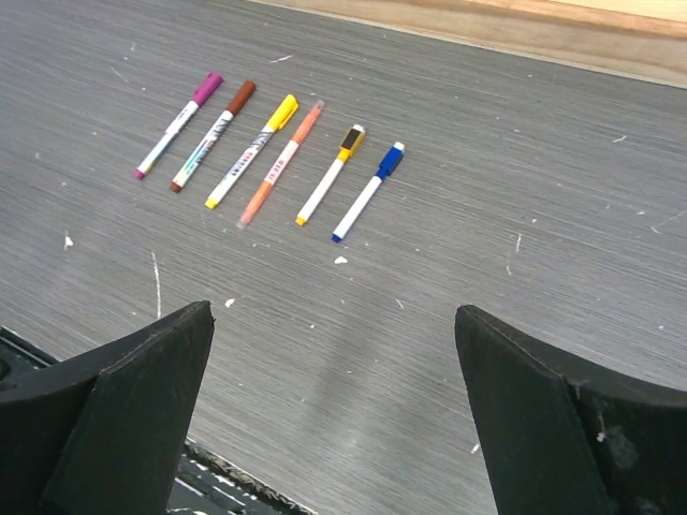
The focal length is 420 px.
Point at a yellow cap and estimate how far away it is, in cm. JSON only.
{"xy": [287, 109], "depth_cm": 42.3}
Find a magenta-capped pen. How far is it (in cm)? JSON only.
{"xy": [210, 83], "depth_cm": 44.8}
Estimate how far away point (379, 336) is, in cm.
35.1
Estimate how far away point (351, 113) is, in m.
0.42
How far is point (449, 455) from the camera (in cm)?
31.7
